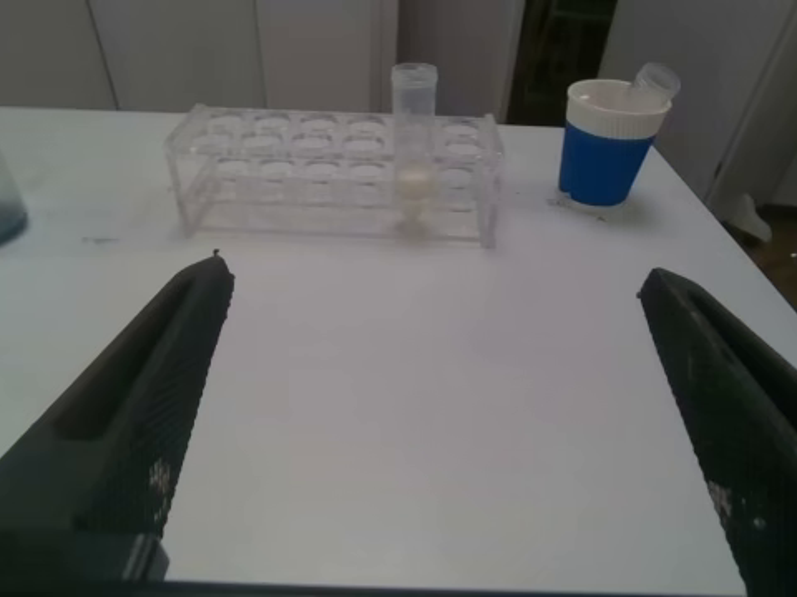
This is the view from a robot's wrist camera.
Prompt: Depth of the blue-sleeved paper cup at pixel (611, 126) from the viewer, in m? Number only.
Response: 0.402

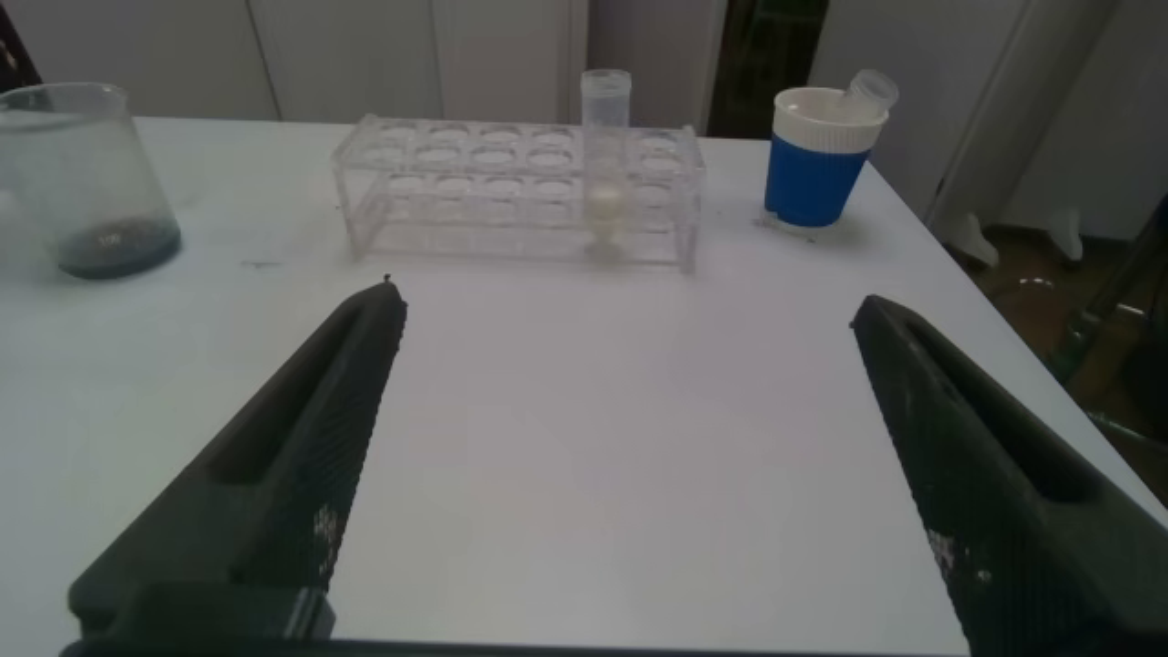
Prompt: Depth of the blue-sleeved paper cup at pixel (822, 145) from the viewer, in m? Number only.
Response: 0.404

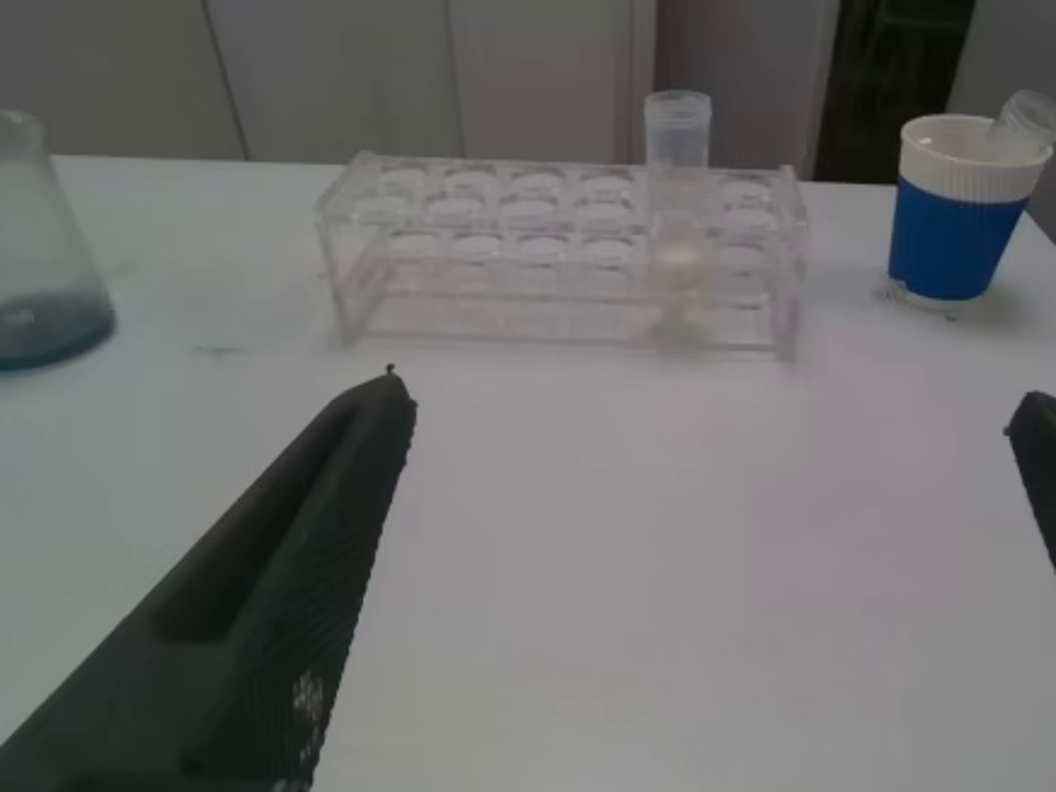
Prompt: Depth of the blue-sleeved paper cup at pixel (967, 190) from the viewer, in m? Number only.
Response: 0.405

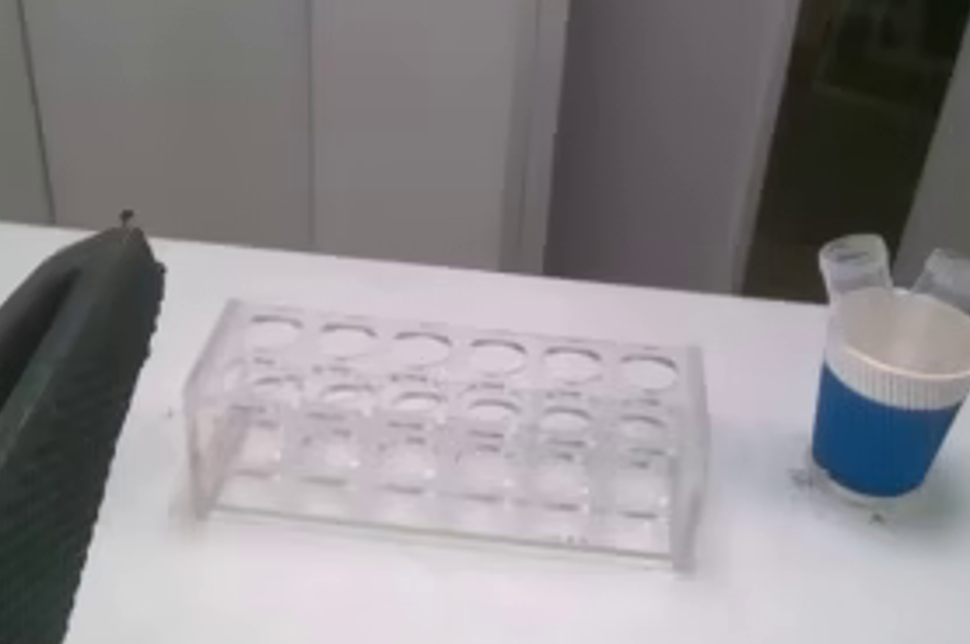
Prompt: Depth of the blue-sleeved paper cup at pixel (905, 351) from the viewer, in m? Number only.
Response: 0.560

